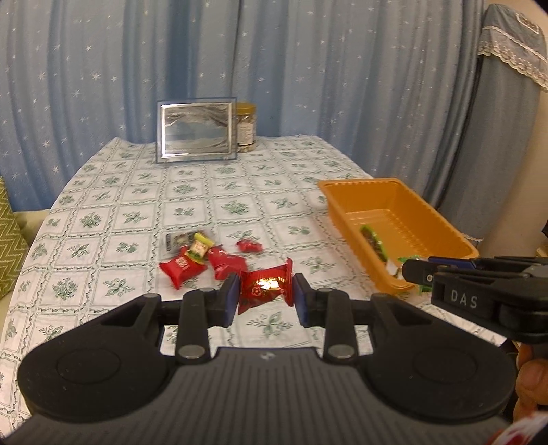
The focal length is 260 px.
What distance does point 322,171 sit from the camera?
659 millimetres

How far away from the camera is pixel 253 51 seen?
0.733m

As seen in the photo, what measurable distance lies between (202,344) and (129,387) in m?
0.026

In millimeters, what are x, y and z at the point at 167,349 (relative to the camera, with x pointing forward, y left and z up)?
(251, 114, -154)

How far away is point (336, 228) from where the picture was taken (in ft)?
1.526

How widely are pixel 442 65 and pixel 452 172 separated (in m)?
0.591

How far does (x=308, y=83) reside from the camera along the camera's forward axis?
0.830m

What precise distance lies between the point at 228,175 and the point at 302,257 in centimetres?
30.6

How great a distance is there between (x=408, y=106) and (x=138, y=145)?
1221mm

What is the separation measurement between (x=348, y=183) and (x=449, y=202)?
3.612 ft

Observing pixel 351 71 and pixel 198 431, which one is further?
pixel 351 71

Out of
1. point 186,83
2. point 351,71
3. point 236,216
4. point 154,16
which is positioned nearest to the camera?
point 236,216

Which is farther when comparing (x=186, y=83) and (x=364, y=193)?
(x=186, y=83)

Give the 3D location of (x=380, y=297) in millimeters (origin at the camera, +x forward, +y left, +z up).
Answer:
(90, -45, -32)

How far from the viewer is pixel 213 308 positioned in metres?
0.095

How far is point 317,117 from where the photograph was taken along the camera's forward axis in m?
0.908

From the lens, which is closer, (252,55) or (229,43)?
(229,43)

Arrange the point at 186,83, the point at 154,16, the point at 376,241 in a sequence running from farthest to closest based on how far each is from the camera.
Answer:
1. the point at 186,83
2. the point at 154,16
3. the point at 376,241

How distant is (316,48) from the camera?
74.8 cm

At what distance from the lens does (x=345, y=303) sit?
8.9 centimetres

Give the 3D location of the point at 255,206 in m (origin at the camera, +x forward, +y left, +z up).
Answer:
(0.506, 0.023, 0.019)

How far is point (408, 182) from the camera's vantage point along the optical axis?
1298 mm

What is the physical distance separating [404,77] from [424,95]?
0.200 metres
